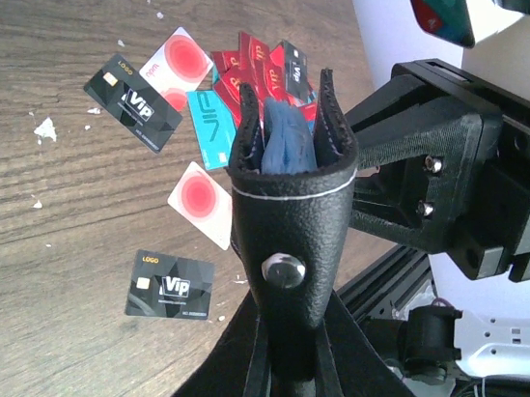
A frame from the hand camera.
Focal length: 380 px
<question>If the red circle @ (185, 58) were pushed sideways toward the image's middle, would it go left or right?</question>
<answer>right</answer>
<question>For someone behind the camera facing the same way, is the red circle on their left-hand side?</question>
<answer>yes</answer>
<question>Does the black card @ (117, 87) appear somewhere other than right of the photo's centre?</question>
<answer>yes</answer>
